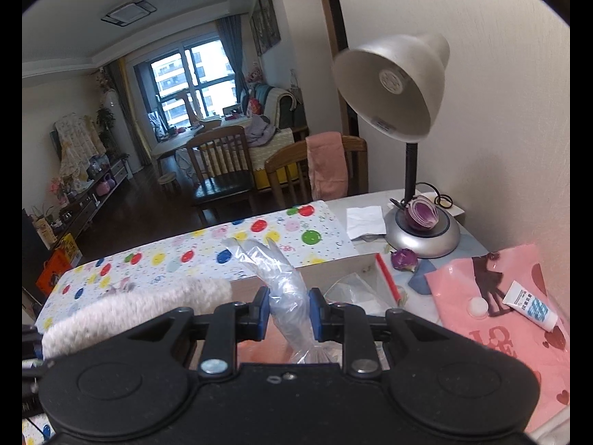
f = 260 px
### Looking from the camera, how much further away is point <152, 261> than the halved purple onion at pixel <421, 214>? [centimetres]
15.8

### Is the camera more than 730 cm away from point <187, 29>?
no

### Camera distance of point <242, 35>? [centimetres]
332.8

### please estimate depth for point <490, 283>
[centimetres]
33.3

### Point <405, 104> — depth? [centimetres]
25.7

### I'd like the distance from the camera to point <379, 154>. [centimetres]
90.1

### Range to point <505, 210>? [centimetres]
38.3

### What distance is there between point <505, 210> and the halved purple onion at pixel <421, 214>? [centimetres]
19.9

